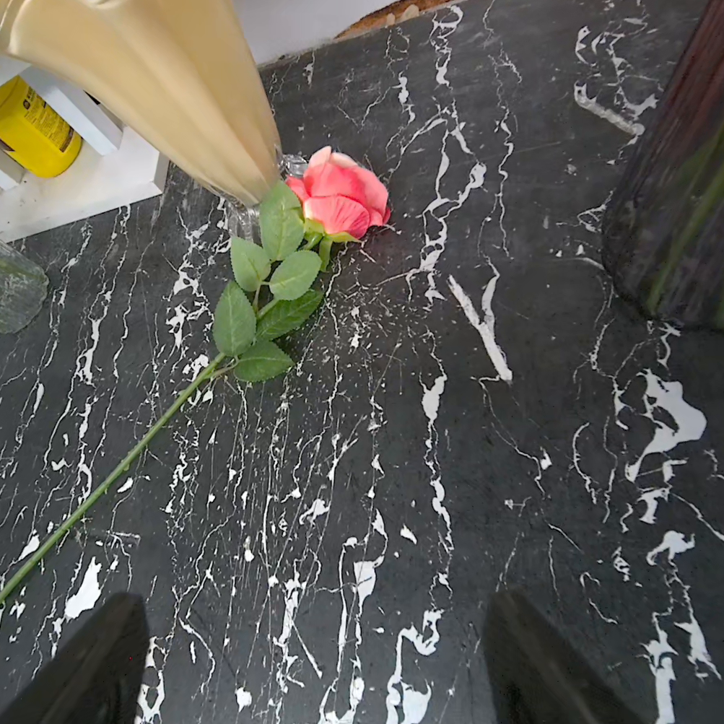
L/R of the cream vase located at (138, 35) w.r.t. gripper	left
approach-axis distance from the gripper tips to the cream vase located at (138, 35)	8.4 inches
Hand cam up/down from the tool axis for the cream vase located at (138, 35)	up
